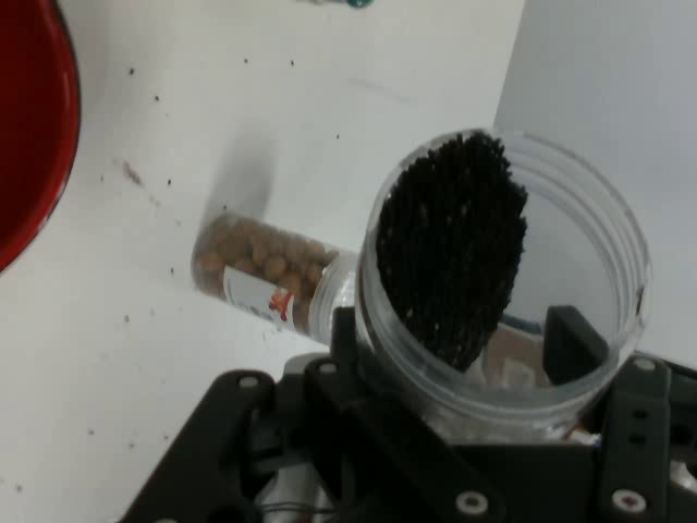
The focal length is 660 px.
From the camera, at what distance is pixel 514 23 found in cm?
82.8

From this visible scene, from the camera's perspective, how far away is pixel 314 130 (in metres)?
0.535

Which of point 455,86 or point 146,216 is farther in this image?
point 455,86

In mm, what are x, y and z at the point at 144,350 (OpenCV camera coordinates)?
(-138, 60, 444)

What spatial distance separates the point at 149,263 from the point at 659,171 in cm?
71.9

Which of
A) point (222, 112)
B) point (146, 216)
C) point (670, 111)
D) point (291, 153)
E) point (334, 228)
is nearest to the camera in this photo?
point (146, 216)

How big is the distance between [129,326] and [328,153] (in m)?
0.227

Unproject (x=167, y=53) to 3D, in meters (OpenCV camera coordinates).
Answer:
(-0.107, -0.122, 0.390)

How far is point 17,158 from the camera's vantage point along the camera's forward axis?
0.938ft

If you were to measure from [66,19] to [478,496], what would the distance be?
1.065 feet

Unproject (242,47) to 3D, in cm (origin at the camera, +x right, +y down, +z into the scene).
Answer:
(-7.1, -14.2, 44.0)

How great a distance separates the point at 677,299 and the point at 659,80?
29.6cm

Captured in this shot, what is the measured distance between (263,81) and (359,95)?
0.133 m

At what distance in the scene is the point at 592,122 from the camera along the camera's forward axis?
0.912 metres

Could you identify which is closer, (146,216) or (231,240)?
(146,216)

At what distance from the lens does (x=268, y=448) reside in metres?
0.137

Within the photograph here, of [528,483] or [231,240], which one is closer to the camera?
[528,483]

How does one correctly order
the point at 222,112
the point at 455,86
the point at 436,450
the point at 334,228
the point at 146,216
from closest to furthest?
the point at 436,450 < the point at 146,216 < the point at 222,112 < the point at 334,228 < the point at 455,86

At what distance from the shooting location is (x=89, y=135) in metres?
0.362

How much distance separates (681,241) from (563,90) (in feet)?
0.846

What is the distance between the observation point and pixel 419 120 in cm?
68.7

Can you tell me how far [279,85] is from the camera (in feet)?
1.586

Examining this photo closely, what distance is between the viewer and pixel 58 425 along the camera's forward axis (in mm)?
400
